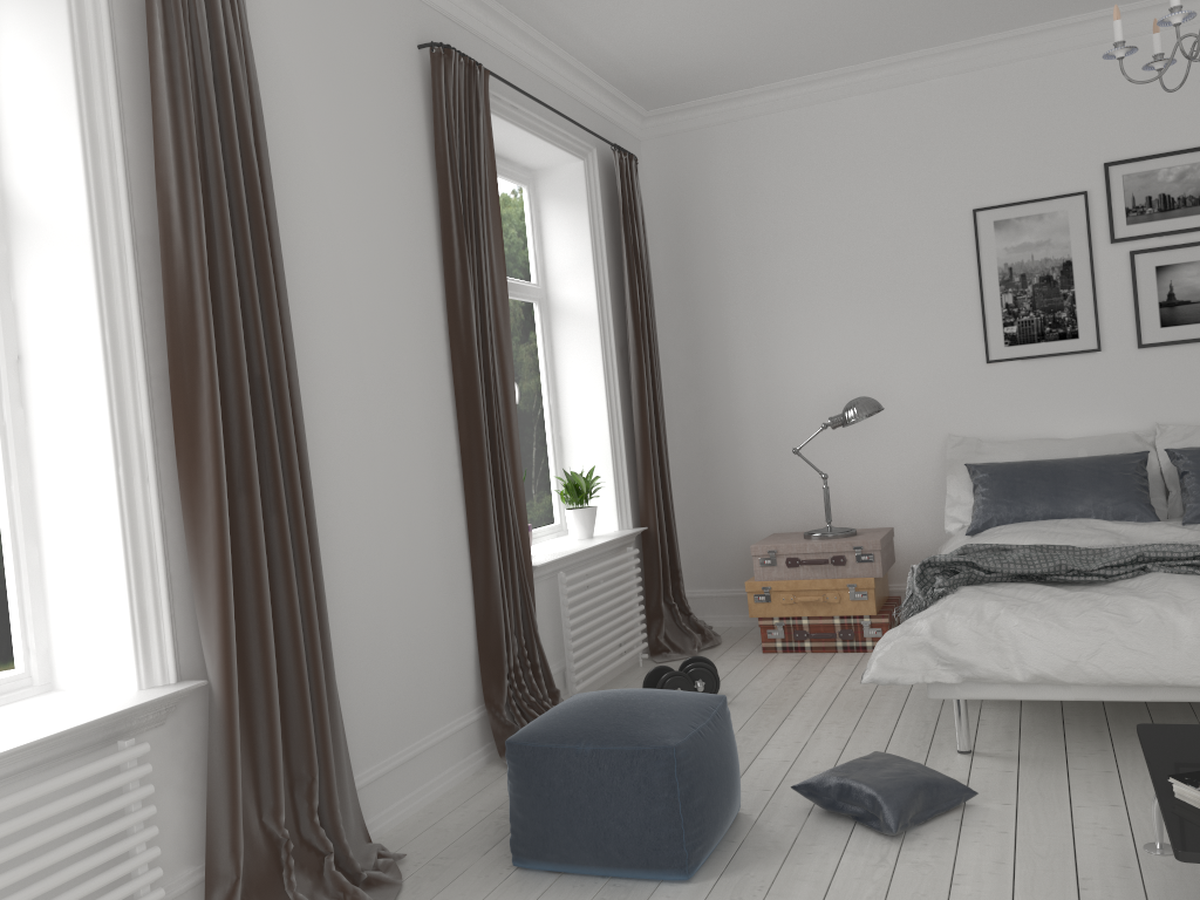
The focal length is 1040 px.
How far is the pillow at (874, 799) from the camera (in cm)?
308.6
